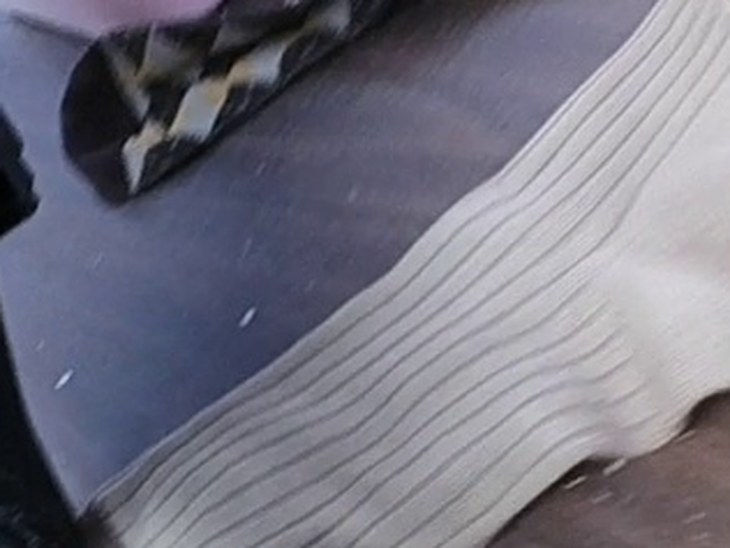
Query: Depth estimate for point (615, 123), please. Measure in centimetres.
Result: approx. 18.5 cm
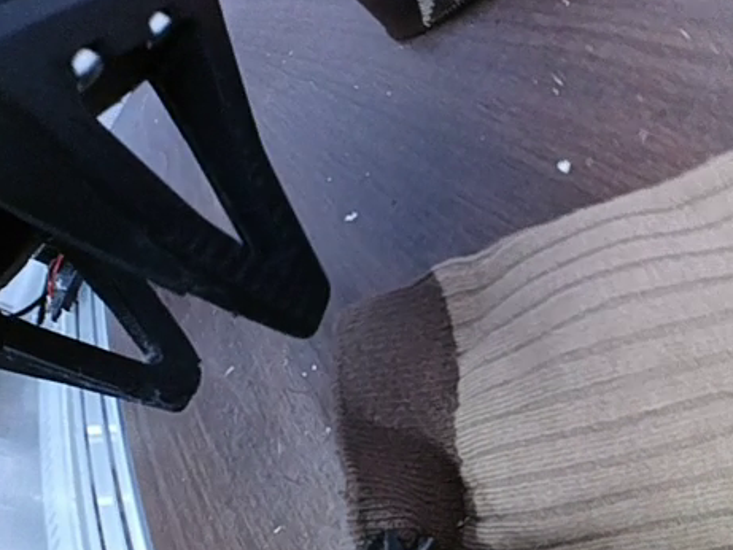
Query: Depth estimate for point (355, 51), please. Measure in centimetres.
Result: approx. 21.0 cm
